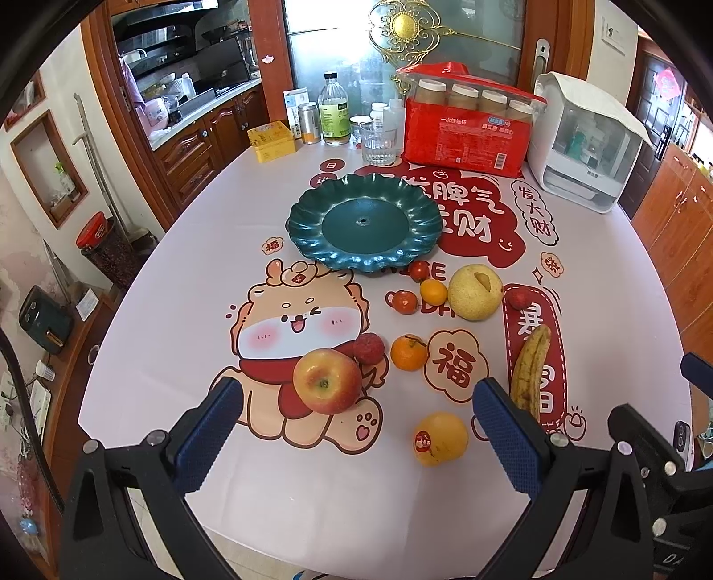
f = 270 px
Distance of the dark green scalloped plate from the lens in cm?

Approx. 42.5 cm

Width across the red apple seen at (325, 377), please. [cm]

Approx. 6.3 cm

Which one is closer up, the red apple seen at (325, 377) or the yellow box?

The red apple

